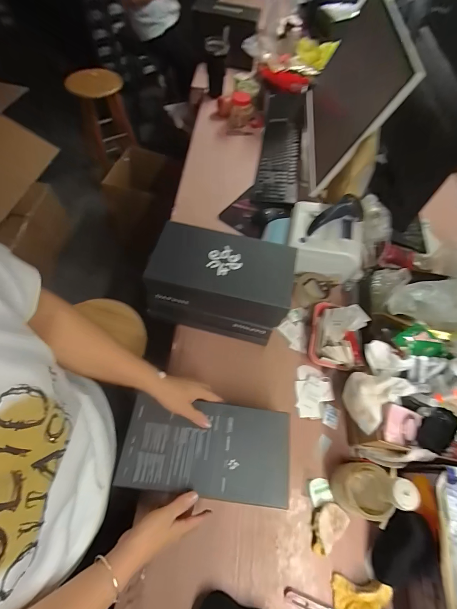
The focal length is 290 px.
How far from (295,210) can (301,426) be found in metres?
0.545

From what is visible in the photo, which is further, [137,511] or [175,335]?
[175,335]

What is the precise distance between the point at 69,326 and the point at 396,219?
0.847m

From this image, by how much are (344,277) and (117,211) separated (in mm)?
1175

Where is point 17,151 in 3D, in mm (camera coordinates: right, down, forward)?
(-860, -623, 1185)

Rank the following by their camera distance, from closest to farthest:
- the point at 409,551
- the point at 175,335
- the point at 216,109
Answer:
the point at 409,551 < the point at 175,335 < the point at 216,109

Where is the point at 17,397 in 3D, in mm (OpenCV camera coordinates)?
(-177, 78, 244)

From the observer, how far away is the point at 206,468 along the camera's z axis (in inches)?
19.65

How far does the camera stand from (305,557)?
1.721ft

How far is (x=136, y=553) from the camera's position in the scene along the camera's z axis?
0.393 meters

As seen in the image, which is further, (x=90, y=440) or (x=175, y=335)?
(x=175, y=335)

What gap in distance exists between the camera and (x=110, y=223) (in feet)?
4.949

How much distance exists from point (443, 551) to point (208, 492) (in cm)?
36.2

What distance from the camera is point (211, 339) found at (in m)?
0.704

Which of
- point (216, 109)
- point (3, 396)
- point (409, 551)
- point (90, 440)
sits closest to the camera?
point (3, 396)

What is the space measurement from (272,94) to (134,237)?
88.1cm

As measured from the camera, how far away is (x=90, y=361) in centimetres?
43.6

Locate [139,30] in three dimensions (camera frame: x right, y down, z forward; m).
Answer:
(-0.473, -1.466, 1.553)

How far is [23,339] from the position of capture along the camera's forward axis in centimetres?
28.3

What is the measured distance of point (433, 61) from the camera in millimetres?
853

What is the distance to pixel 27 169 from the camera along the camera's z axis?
122.6cm

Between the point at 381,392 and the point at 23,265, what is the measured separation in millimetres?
598

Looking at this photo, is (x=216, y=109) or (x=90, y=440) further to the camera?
(x=216, y=109)
